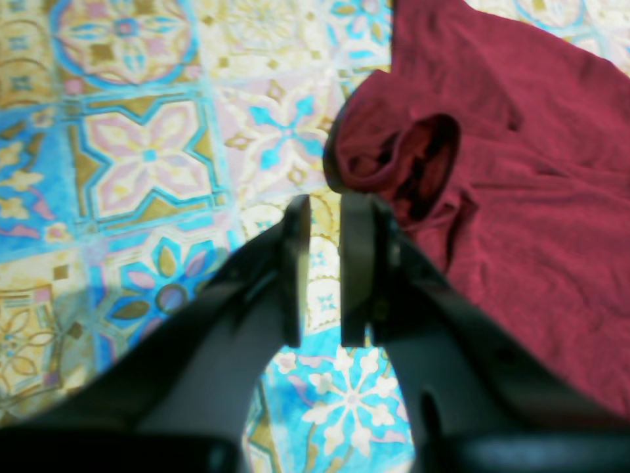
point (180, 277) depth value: 22.0 cm.
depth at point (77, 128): 23.2 cm.
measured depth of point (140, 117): 23.9 cm.
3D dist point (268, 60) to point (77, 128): 13.2 cm.
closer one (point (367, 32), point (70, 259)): Point (70, 259).
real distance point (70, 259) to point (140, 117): 9.8 cm.
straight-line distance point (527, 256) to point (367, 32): 21.3 cm.
